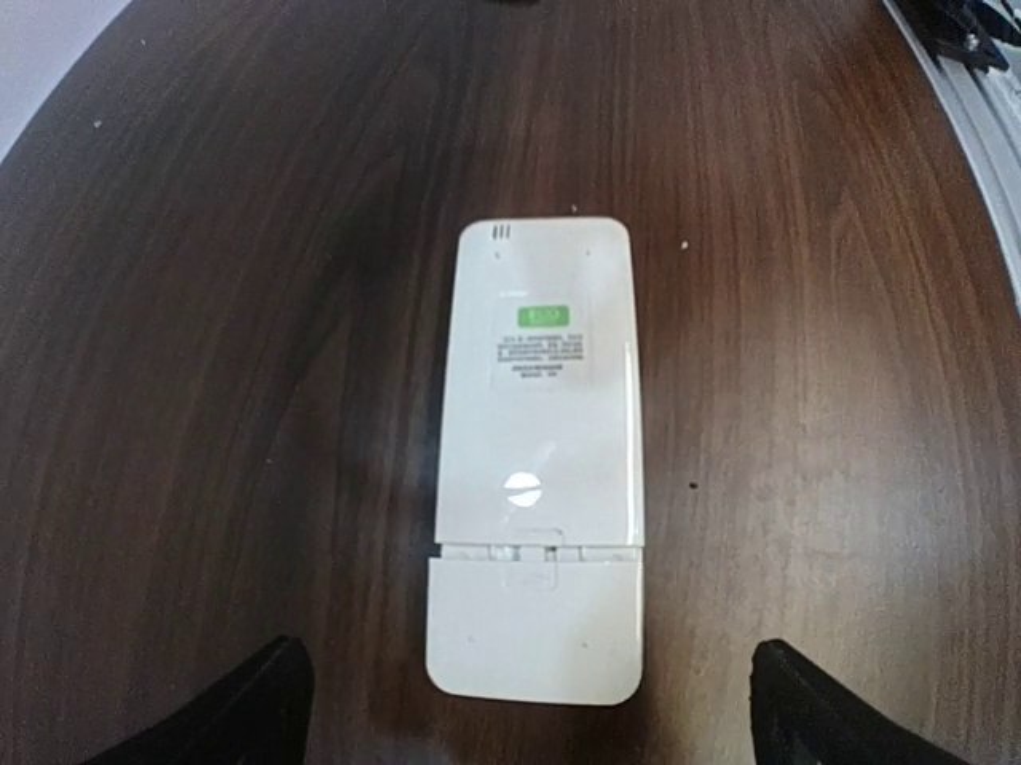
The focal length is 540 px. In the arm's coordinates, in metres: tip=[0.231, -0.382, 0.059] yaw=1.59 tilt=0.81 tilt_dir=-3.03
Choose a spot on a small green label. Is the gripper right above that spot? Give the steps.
Small green label: at (536, 317)
Spot straight below the gripper: (542, 661)
Gap right in the image: about -0.001 m
Gap up in the image: about 0.093 m
Image right, in the arm's axes = (cos(yaw), sin(yaw)) = (cos(1.59), sin(1.59)) = (-0.019, 1.000)
Image up, in the arm's axes = (-sin(yaw), cos(yaw)) = (-1.000, -0.019)
Move = gap right * image right + gap up * image up = -0.001 * (-0.019, 1.000) + 0.093 * (-1.000, -0.019) = (-0.093, -0.003) m
Target = tip + move = (0.231, -0.382) + (-0.093, -0.003) = (0.138, -0.385) m
Length of the move = sqrt((-0.093)^2 + (-0.003)^2) = 0.093 m
Lined up (within 0.02 m)? 0.093 >= 0.02, so no
